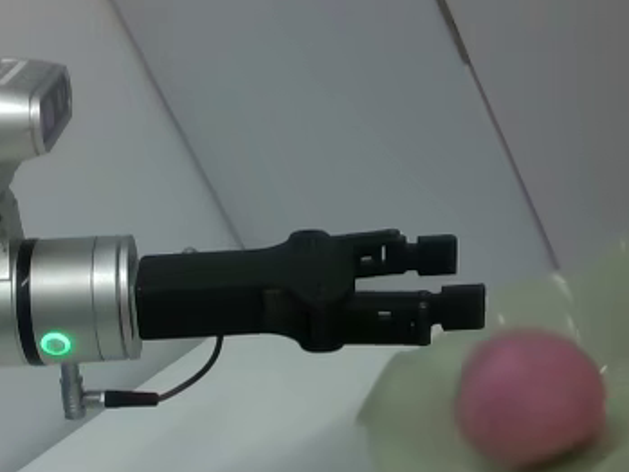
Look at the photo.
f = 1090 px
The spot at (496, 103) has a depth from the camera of 62.0cm.
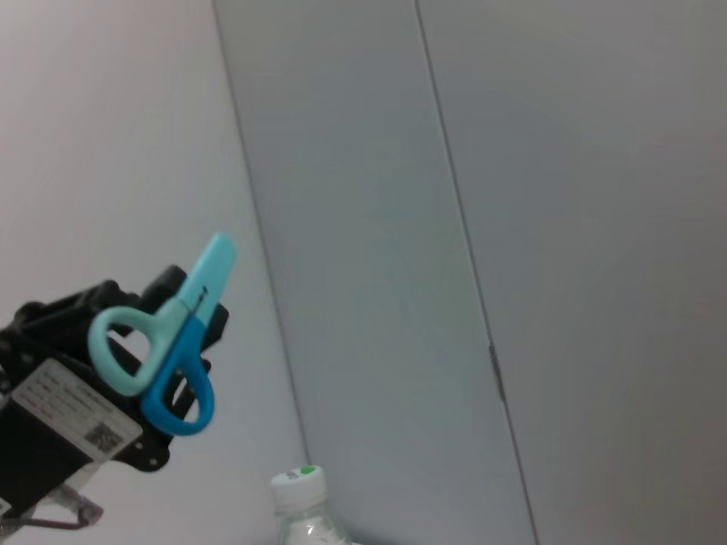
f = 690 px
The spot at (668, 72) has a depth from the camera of 42.2cm.
